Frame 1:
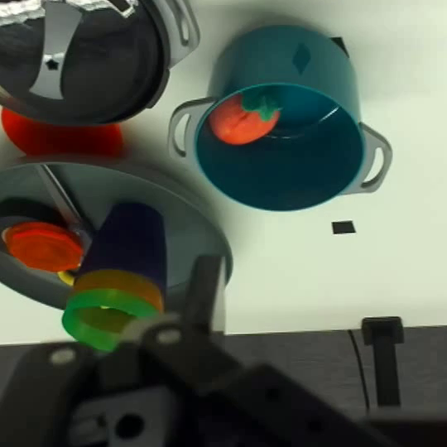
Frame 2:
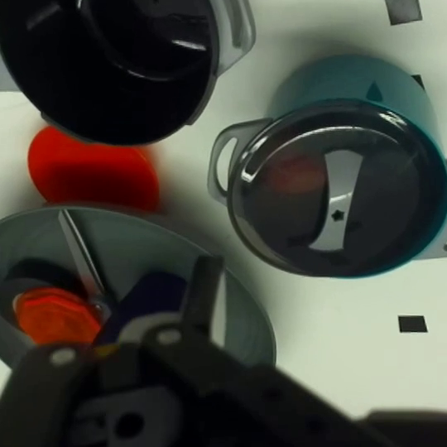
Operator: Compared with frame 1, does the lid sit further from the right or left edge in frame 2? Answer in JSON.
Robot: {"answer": "left"}
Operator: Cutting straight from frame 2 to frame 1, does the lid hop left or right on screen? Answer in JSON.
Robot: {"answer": "left"}
